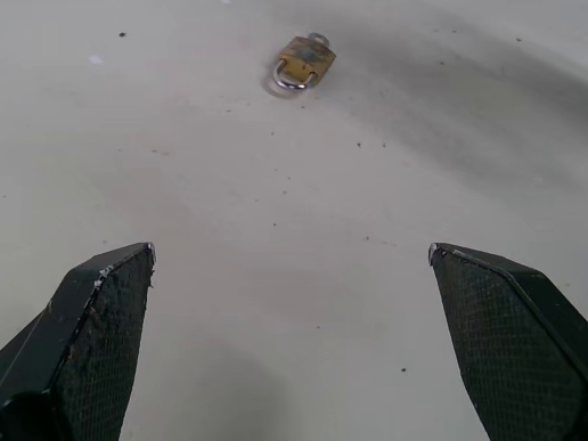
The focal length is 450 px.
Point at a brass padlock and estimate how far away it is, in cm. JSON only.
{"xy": [308, 57], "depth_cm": 21.7}
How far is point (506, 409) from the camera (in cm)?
7.3
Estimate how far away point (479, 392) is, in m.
0.081
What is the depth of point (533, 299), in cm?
7.0
